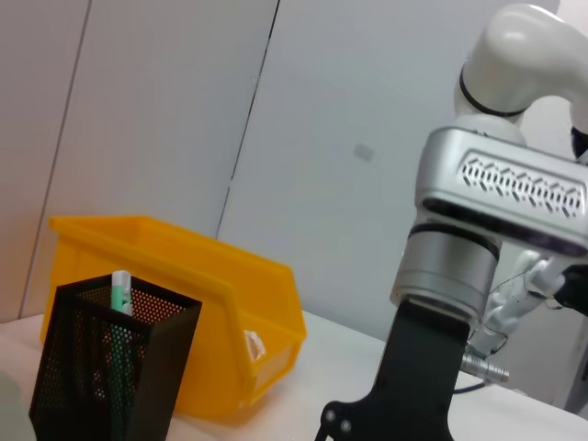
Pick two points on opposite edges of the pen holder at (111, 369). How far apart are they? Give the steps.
Actual span ≈ 9.6 cm
Edges: (43, 349), (181, 380)
Apparent span = √((181 − 43)² + (380 − 349)²) = 141 px
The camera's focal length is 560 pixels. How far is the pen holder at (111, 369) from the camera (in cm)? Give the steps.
Depth = focal length × actual span ÷ apparent span = 560 × 9.6 ÷ 141 = 38.1 cm
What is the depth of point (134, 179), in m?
0.665
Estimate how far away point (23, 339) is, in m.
0.518
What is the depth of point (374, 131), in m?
0.856
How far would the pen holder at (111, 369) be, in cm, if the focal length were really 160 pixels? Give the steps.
Depth = focal length × actual span ÷ apparent span = 160 × 9.6 ÷ 141 = 10.9 cm
